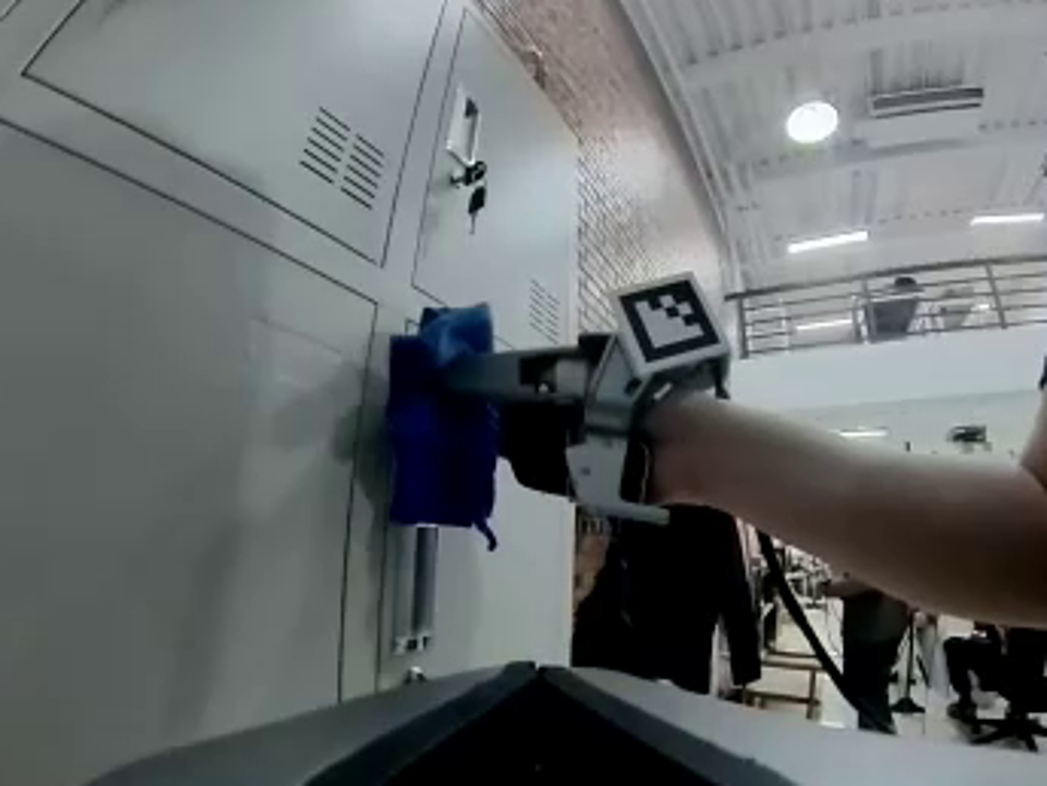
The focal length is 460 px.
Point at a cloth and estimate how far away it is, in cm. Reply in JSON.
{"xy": [433, 424], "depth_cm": 31.0}
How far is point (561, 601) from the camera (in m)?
0.51
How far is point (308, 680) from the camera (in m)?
0.25
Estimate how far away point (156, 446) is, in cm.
18.9
